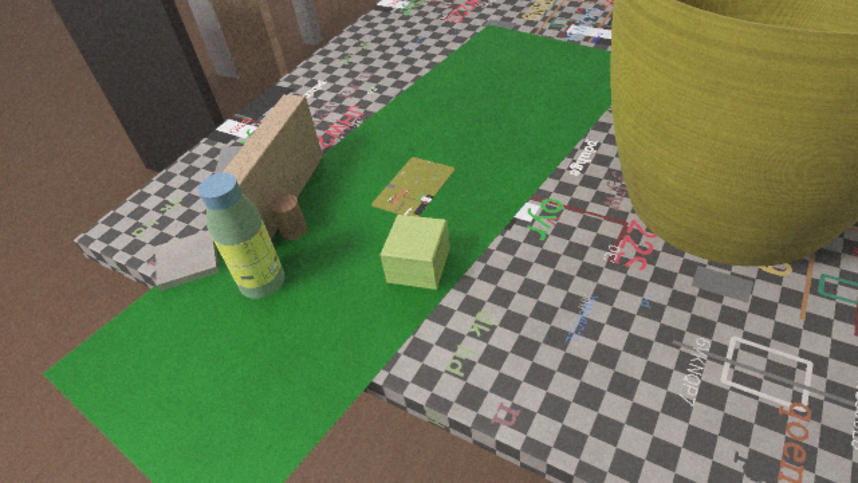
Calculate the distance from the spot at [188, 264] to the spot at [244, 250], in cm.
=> 10
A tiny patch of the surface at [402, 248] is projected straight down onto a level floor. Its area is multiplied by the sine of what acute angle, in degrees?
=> 89
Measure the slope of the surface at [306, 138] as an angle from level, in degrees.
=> 90
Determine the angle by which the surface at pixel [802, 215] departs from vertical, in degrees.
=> 12
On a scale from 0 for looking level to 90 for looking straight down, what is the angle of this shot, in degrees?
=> 45
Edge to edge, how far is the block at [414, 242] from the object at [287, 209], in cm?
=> 10
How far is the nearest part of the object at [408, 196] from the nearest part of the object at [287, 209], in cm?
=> 7
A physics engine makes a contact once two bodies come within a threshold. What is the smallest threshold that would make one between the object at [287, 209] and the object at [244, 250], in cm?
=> 3
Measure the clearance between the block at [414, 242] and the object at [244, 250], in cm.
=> 10
